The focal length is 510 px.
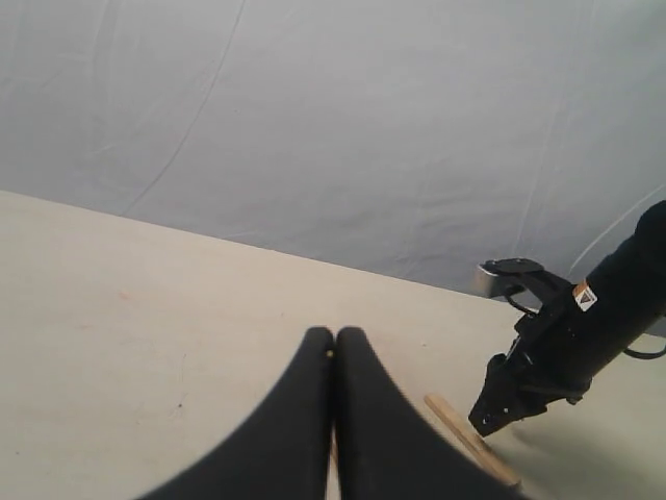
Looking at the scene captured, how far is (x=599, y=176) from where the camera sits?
0.997m

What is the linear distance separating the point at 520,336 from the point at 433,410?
0.130m

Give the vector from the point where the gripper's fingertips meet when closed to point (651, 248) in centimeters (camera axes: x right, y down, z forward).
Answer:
(21.3, -1.7, 22.7)

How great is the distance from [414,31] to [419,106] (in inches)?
4.68

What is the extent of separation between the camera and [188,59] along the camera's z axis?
0.752 meters

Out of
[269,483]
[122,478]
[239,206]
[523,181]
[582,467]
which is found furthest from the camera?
[523,181]

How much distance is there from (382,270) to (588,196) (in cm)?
43.0

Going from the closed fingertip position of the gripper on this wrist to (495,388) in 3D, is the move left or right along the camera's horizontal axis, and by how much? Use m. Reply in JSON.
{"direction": "right", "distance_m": 0.138}

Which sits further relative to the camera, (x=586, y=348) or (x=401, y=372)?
(x=401, y=372)

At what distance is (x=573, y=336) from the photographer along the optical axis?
387 millimetres

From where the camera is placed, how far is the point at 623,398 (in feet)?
2.202

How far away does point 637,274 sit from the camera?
0.354 m

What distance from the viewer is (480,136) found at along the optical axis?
914 mm

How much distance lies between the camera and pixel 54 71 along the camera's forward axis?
716mm

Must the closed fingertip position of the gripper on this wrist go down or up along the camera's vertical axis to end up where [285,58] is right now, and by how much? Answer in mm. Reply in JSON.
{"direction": "up", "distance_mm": 288}

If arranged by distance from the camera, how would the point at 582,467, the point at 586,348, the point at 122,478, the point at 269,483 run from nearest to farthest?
1. the point at 269,483
2. the point at 122,478
3. the point at 586,348
4. the point at 582,467

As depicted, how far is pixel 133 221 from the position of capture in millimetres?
670

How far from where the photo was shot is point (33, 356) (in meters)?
0.400

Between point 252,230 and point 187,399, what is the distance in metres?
0.483

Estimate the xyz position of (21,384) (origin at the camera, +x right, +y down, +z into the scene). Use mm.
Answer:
(-222, 113, 371)

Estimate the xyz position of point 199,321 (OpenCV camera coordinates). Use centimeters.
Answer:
(-13.2, 9.4, 51.4)

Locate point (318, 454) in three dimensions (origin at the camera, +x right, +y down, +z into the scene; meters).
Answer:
(-0.002, 0.030, 0.069)

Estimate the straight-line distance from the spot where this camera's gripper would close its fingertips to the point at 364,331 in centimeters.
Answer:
49.7

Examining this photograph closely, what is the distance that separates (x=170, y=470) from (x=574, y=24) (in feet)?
2.924

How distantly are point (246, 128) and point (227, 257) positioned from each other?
0.800 feet

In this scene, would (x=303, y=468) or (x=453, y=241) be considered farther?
(x=453, y=241)
